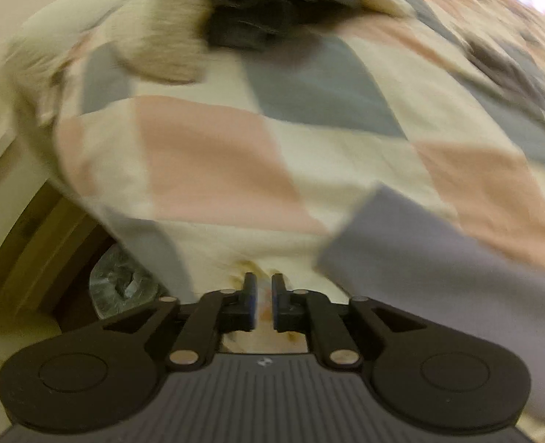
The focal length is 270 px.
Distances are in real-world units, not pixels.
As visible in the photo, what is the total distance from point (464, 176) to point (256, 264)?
0.20m

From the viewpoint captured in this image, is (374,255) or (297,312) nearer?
(297,312)

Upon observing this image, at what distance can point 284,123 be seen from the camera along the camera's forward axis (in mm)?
240

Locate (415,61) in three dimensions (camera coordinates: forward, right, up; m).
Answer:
(0.254, 0.174, 0.190)

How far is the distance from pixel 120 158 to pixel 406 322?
0.926ft

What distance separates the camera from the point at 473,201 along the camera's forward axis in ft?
0.65

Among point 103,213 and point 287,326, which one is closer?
point 287,326

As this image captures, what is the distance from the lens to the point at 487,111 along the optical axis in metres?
0.23

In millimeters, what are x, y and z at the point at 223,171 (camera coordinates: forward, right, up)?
(230, -42, 43)

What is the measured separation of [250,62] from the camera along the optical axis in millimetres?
259

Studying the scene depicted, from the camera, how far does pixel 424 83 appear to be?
24.3 centimetres

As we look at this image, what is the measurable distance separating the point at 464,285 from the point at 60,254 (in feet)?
3.55

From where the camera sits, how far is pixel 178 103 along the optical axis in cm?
24.9

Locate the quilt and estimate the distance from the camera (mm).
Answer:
(215, 161), 233 mm

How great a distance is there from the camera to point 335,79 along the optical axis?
9.75 inches

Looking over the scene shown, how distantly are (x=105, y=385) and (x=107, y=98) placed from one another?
0.34 meters

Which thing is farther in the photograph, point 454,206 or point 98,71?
point 98,71

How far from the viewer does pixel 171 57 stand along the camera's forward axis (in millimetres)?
229
